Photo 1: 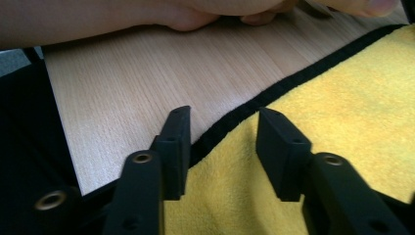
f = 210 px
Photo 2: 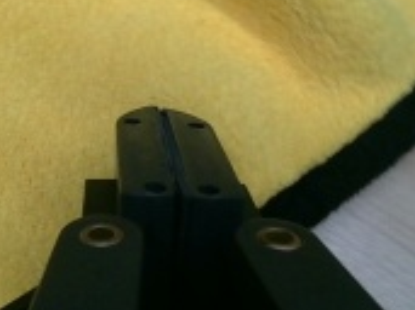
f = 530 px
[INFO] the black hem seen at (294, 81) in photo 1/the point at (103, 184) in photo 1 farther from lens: black hem seen at (294, 81) in photo 1
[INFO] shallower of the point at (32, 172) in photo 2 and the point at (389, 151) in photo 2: point at (32, 172) in photo 2
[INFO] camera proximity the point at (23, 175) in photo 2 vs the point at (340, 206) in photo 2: point at (23, 175) in photo 2
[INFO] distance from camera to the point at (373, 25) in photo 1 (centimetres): 16.3
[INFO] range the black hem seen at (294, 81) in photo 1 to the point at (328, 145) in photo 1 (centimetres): 4.5
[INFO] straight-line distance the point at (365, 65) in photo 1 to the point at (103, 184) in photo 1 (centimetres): 17.6
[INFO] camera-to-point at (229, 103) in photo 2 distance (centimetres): 10.8
